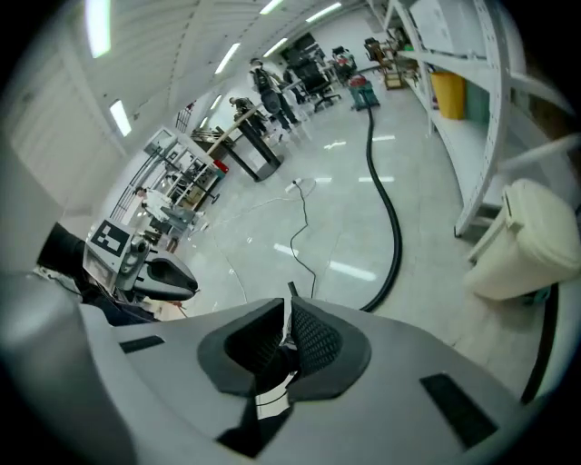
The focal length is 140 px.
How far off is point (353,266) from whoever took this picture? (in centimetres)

62.7 centimetres

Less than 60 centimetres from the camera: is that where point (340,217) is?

no

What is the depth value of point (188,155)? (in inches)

139.9 inches

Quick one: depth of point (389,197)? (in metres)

0.675 metres

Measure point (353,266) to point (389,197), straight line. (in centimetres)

45.6 centimetres

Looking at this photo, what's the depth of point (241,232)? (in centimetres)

142.9 centimetres

